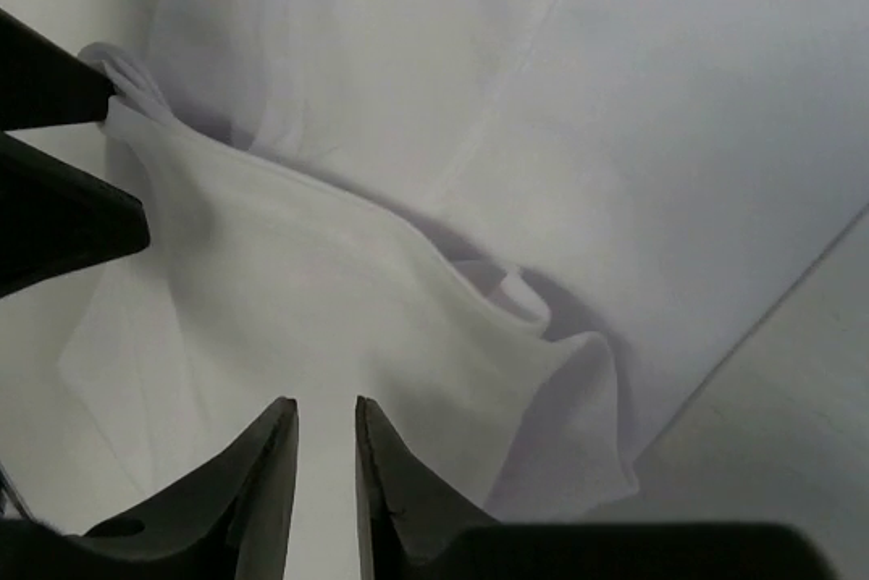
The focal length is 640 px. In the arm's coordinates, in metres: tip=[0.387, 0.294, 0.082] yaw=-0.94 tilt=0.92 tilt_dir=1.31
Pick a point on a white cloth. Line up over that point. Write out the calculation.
White cloth: at (630, 117)
Where the gripper would land: (438, 369)
Gap right in the image: about 0.044 m
Gap up in the image: about 0.069 m
Image right, in the arm's axes = (cos(yaw), sin(yaw)) = (cos(-0.94), sin(-0.94)) = (0.590, -0.808)
Image up, in the arm's axes = (-sin(yaw), cos(yaw)) = (0.808, 0.590)
Move = gap right * image right + gap up * image up = 0.044 * (0.590, -0.808) + 0.069 * (0.808, 0.590) = (0.082, 0.005) m
New position = tip + move = (0.387, 0.294) + (0.082, 0.005) = (0.469, 0.299) m
Distance to move = sqrt(0.082^2 + 0.005^2) = 0.082 m
Already lined up (within 0.02 m)? 0.082 >= 0.02, so no
